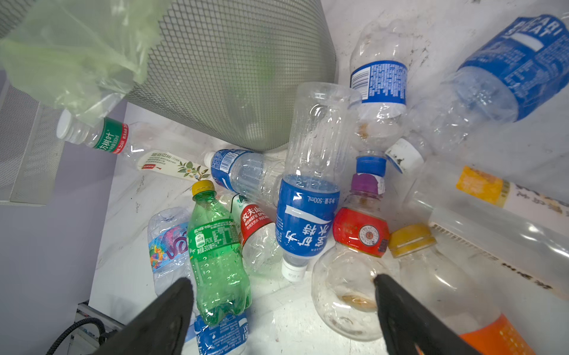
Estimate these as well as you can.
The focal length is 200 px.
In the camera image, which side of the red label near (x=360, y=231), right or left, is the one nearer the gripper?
Left
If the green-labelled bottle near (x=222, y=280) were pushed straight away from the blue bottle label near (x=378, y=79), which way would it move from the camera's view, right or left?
Left
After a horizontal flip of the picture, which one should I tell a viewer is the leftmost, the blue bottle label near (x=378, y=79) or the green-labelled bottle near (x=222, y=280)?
The blue bottle label
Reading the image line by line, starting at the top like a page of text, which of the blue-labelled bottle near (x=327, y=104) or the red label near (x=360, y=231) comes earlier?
The blue-labelled bottle
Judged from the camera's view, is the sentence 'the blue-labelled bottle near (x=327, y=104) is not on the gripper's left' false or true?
True
